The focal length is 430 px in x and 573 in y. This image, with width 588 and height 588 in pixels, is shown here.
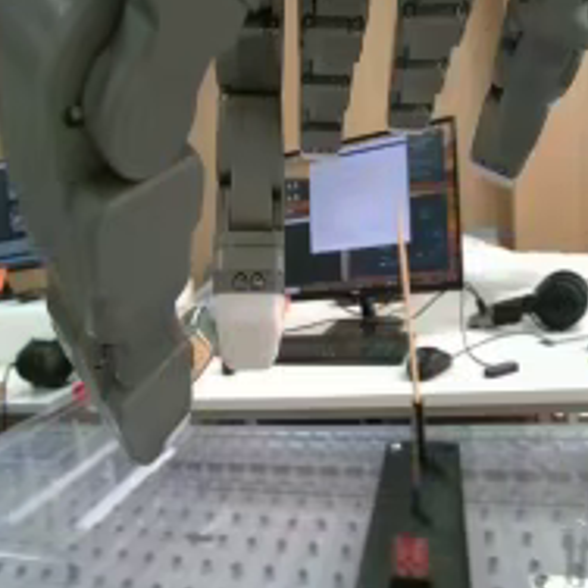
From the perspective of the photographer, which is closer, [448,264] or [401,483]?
[401,483]

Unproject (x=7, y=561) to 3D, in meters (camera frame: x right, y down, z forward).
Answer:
(-0.228, 0.161, 0.355)

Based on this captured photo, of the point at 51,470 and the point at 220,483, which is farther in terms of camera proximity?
the point at 51,470

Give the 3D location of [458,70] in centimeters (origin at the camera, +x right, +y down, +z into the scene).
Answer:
(98.4, -101.1, 249.1)

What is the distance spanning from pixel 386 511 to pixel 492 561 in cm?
7.8

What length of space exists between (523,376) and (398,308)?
576 mm

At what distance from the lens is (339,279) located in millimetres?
1144

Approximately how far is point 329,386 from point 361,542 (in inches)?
20.50

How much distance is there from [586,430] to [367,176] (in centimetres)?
78.9

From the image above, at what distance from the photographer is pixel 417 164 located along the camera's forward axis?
41.35 inches

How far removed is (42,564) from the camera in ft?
1.124

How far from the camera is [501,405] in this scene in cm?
69.2

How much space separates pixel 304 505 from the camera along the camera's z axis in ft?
1.190

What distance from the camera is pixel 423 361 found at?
785 millimetres

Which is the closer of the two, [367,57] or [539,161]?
[539,161]

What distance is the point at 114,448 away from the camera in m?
0.515

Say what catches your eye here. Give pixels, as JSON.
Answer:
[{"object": "stick", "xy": [408, 308]}]

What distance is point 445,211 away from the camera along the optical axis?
101.9 centimetres
